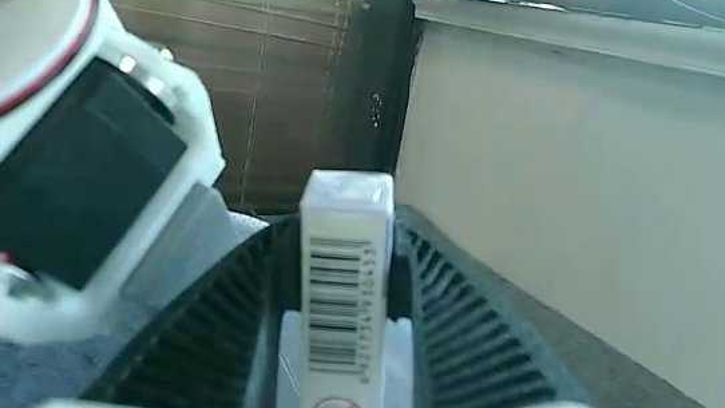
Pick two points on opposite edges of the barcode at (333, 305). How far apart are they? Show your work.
True span ≈ 1.1 cm
Opposite edges: (308, 303), (362, 308)
Span in pixels = √((362 - 308)² + (308 - 303)²) = 54 px
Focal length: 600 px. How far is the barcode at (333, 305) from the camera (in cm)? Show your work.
Depth = focal length × true span / span in pixels = 600 × 1.1 / 54 = 12.2 cm
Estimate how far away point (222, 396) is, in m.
0.08
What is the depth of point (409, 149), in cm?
73.3
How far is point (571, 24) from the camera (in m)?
0.51
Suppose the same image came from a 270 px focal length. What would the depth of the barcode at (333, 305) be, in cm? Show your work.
Depth = focal length × true span / span in pixels = 270 × 1.1 / 54 = 5.5 cm
